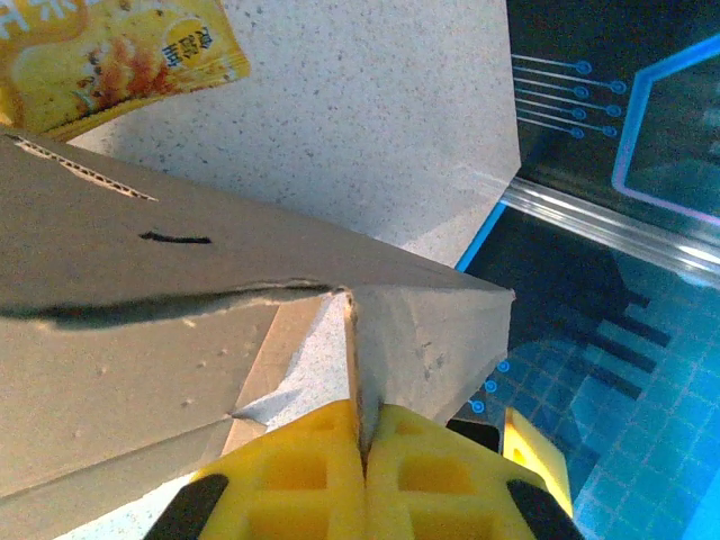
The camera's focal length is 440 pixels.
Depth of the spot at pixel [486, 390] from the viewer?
Roughly 26.4 in from the viewpoint.
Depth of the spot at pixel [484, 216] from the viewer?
Roughly 27.1 in from the viewpoint.
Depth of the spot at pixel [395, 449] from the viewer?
Roughly 2.8 in from the viewpoint.
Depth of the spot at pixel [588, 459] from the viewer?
Roughly 23.2 in from the viewpoint.
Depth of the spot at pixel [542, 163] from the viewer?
Roughly 26.5 in from the viewpoint.
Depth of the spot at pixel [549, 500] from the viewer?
Roughly 2.3 in from the viewpoint.
